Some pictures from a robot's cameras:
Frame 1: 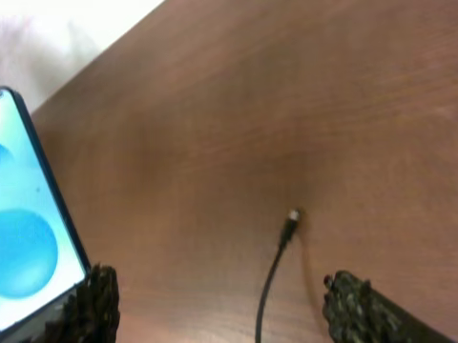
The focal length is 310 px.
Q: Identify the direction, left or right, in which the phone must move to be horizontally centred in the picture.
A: right
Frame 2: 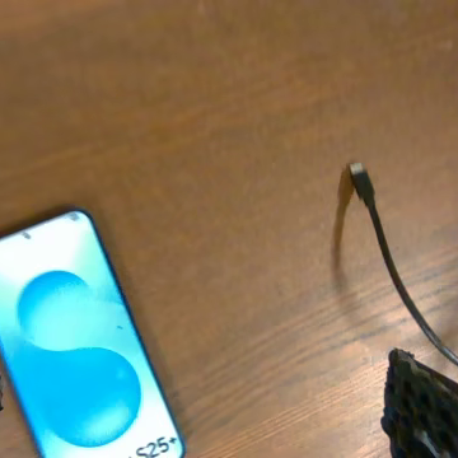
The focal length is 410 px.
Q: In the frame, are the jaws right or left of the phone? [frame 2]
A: right
